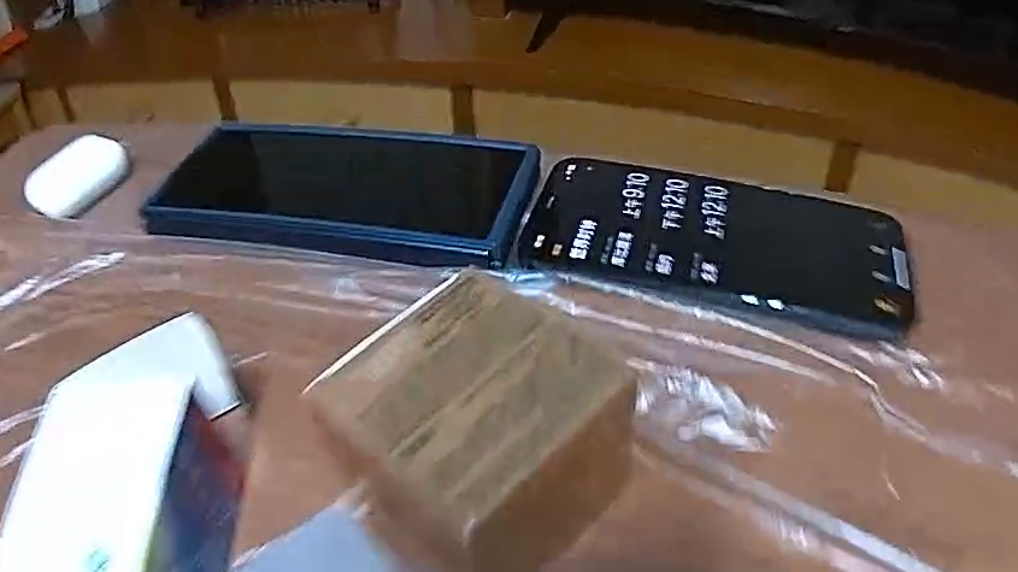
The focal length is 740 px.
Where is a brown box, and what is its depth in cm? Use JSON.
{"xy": [478, 431], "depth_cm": 16.0}
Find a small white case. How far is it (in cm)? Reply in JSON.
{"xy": [75, 175], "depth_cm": 29.4}
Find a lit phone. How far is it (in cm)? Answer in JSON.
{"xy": [719, 251], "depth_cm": 25.8}
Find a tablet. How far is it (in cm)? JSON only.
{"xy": [346, 190], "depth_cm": 27.1}
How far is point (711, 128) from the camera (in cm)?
100.7
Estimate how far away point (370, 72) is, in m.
1.048
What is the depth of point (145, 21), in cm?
128.7
